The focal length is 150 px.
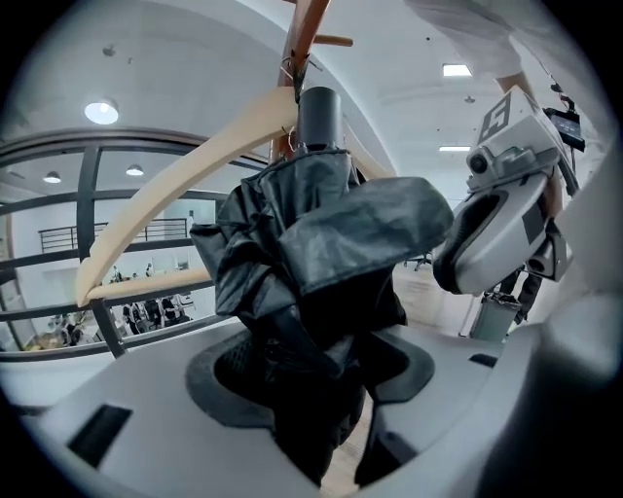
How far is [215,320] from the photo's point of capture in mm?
603

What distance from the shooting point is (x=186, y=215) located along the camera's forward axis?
4890 millimetres

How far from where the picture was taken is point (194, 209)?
510.8 cm

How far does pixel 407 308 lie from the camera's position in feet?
3.870

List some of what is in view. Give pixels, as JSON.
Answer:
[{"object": "black umbrella", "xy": [322, 244]}]

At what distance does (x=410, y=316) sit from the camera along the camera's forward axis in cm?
106.6

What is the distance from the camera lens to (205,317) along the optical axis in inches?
23.08
